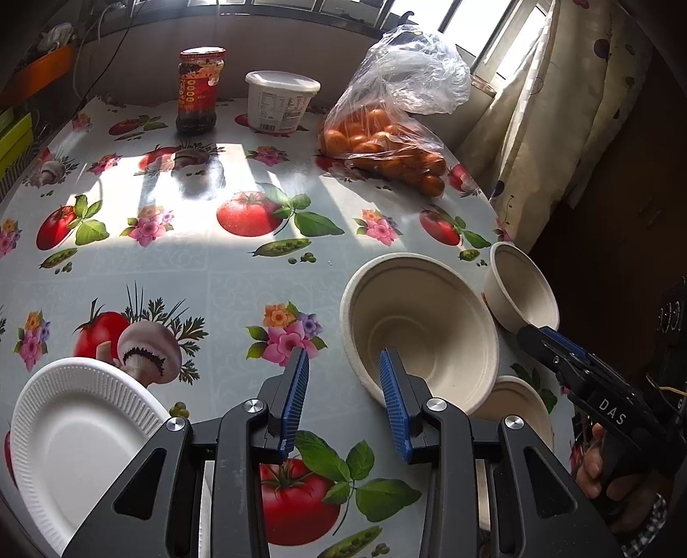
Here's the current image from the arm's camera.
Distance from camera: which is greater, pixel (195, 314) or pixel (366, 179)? pixel (366, 179)
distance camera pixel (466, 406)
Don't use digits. fifteen centimetres
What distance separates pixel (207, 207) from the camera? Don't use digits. twenty-three centimetres
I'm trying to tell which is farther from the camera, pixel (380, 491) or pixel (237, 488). pixel (380, 491)
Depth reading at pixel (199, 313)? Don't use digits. eighteen centimetres
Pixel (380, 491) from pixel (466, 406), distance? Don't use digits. nine centimetres
